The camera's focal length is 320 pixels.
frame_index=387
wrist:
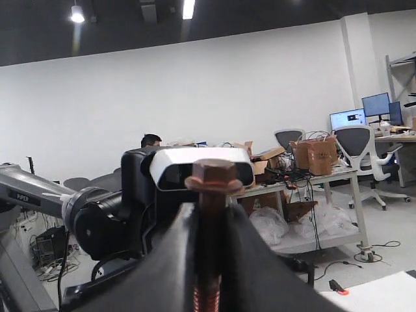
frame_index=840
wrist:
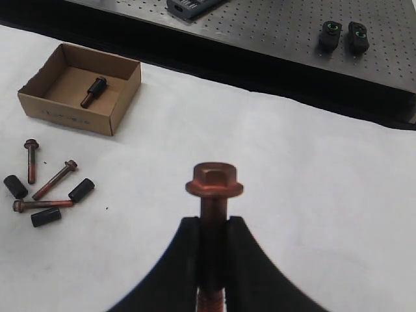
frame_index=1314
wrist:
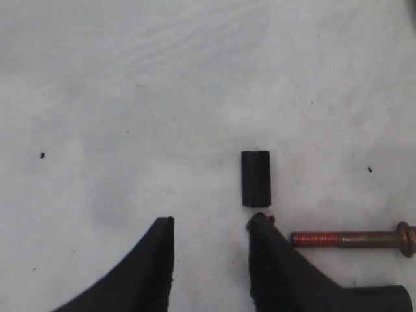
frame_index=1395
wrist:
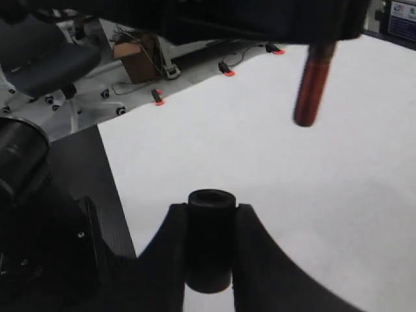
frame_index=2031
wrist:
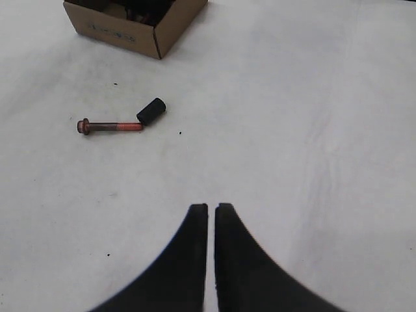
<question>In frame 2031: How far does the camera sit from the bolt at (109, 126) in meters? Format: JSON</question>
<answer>{"answer_m": 0.37}</answer>
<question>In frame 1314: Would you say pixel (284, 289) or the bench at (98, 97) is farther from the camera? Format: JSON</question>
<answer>{"answer": "bench at (98, 97)"}</answer>
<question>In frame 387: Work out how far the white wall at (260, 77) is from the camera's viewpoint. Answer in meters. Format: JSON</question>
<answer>{"answer_m": 4.00}</answer>
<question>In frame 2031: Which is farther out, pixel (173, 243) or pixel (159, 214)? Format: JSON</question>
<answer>{"answer": "pixel (159, 214)"}</answer>
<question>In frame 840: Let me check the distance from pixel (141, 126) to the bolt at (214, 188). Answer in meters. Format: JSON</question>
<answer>{"answer_m": 0.47}</answer>
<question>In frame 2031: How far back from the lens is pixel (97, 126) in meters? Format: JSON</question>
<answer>{"answer_m": 0.37}</answer>
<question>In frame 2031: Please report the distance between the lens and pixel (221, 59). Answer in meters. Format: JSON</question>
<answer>{"answer_m": 0.43}</answer>
